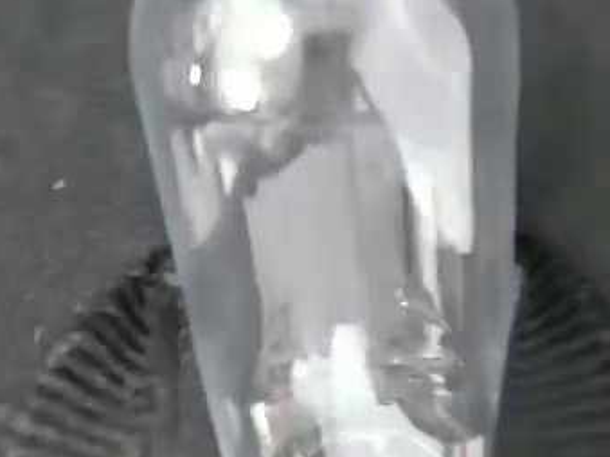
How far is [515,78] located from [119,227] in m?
0.07

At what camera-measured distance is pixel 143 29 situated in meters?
0.11

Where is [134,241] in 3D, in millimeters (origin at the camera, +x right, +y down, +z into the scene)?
(-28, 2, 136)

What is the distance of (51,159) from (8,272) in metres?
0.03

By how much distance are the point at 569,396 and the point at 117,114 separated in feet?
0.24

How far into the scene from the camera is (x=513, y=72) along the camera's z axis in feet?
0.36

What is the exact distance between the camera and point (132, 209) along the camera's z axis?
13.2 cm

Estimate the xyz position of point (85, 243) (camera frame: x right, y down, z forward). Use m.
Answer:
(-0.036, 0.002, 0.138)

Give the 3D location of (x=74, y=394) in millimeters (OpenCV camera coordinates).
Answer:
(-27, 19, 99)

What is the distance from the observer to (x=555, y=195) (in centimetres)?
11.9

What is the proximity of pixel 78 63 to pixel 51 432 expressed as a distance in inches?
2.07

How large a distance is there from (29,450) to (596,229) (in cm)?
8.3

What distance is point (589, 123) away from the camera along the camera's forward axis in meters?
0.11

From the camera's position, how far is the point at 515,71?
10.8 cm

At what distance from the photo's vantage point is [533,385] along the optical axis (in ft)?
0.32

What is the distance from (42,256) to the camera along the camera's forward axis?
14.0 cm

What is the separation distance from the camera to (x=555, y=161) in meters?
0.12
